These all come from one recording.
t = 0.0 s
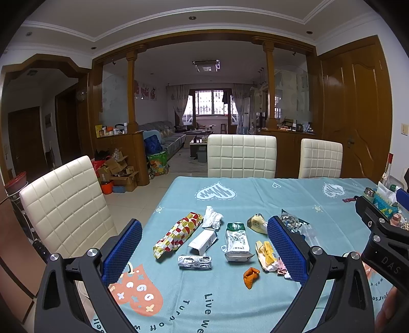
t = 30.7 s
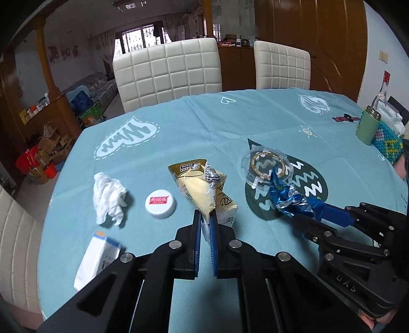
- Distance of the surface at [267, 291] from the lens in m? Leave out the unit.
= 0.044
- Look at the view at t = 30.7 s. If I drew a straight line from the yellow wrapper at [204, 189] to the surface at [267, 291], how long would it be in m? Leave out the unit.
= 0.077
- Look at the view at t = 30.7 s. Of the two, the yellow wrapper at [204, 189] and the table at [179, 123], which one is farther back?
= table
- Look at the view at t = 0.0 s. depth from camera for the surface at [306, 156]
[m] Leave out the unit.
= 0.834
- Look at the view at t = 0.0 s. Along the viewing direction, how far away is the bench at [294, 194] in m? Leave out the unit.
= 0.595
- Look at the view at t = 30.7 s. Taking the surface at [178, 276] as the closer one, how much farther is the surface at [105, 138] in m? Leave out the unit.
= 0.275
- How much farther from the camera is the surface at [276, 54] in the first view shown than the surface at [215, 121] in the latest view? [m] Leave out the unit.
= 1.743
